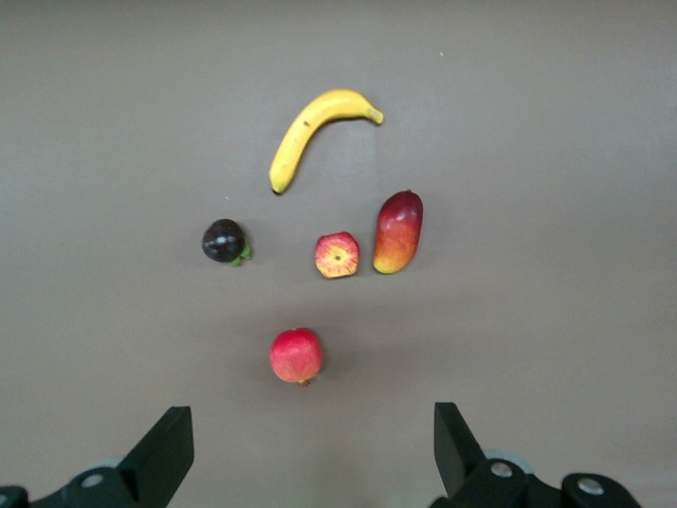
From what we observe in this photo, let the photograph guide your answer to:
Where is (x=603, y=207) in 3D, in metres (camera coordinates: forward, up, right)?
(0.618, 0.077, 0.398)

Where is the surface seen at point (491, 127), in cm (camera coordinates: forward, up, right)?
(60.2, 19.3, 22.0)

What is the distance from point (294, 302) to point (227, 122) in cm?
28.5

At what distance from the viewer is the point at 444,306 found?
0.637 metres

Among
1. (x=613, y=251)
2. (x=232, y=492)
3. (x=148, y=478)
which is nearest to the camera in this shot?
(x=148, y=478)

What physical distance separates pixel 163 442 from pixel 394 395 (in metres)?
0.572

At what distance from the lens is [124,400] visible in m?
0.653

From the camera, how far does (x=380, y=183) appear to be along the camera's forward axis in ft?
2.008

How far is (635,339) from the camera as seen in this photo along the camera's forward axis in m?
0.645

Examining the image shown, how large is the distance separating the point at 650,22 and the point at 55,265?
94.6 centimetres

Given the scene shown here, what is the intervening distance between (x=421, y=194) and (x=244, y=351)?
366 millimetres

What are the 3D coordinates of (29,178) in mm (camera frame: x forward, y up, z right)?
(605, 120, -466)

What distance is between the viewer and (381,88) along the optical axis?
1.947 ft

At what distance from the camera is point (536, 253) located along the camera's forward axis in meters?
0.627

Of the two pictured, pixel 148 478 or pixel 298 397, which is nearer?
pixel 148 478

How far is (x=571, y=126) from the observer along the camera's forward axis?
0.602 meters

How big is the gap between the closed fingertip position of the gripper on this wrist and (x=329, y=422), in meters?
0.536

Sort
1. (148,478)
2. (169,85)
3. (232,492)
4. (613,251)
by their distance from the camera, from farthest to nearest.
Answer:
(232,492), (613,251), (169,85), (148,478)

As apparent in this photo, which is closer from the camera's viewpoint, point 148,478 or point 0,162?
point 148,478

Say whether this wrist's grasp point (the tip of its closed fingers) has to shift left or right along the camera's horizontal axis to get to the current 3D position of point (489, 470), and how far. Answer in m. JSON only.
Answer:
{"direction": "right", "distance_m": 0.049}

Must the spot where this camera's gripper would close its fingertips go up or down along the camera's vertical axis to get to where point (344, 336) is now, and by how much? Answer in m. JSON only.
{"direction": "down", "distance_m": 0.059}

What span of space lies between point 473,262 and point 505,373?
18.7 centimetres

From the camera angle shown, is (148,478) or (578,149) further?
(578,149)

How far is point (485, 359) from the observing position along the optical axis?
25.52 inches

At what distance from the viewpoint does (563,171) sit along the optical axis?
2.005ft

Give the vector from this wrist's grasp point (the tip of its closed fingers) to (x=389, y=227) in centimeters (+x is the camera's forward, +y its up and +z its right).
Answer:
(40.4, 10.6, 7.7)

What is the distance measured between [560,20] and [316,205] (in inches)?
17.27
